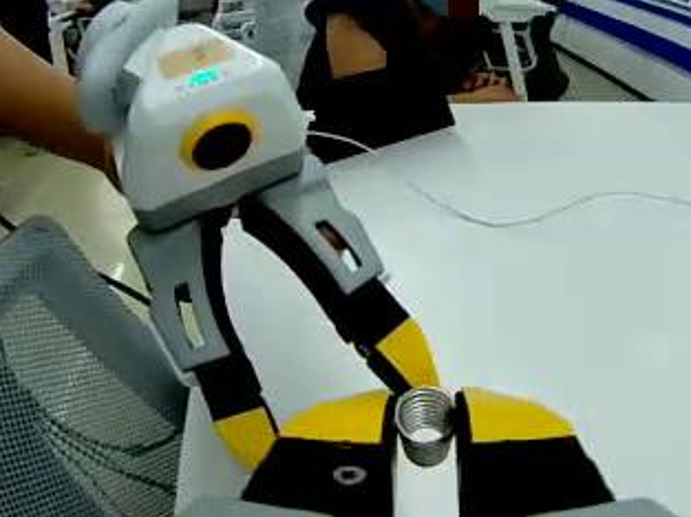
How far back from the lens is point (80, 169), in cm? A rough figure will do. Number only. 238
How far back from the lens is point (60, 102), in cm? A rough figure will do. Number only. 24
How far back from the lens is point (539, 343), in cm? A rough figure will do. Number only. 34
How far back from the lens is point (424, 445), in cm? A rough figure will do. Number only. 11
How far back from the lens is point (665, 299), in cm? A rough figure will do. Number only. 35
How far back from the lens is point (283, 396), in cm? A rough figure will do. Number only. 33
